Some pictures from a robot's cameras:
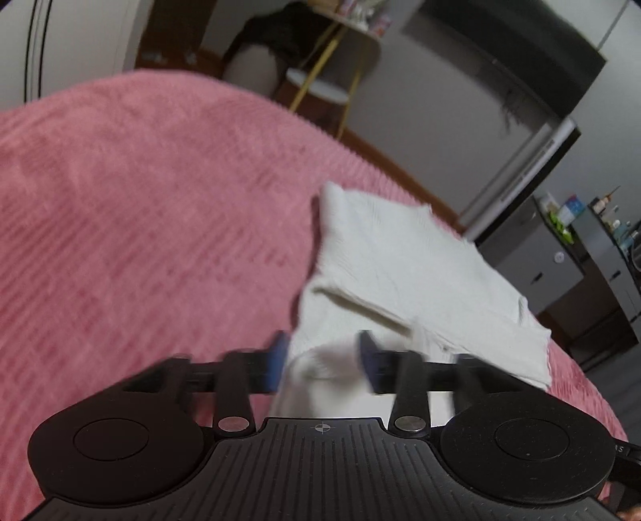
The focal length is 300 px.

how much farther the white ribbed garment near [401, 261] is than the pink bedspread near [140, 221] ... 9.4 cm
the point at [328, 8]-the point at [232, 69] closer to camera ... the point at [328, 8]
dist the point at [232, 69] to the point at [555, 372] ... 193.5 cm
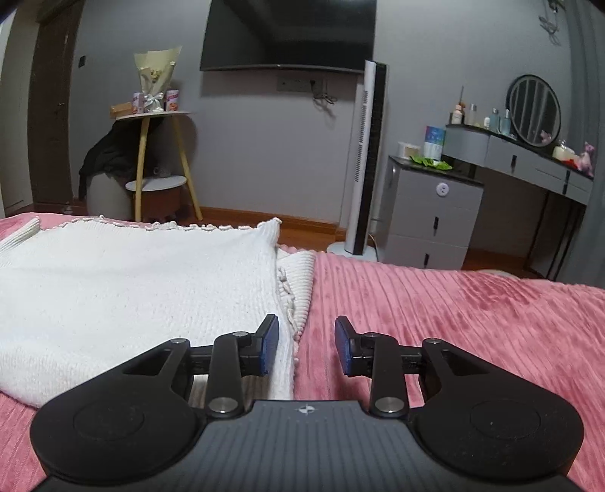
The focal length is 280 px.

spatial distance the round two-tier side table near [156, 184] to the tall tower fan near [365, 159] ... 116.8 cm
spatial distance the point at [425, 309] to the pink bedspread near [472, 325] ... 4.9 cm
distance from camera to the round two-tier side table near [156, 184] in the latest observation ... 144.1 cm
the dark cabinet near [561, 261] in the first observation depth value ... 112.4 cm
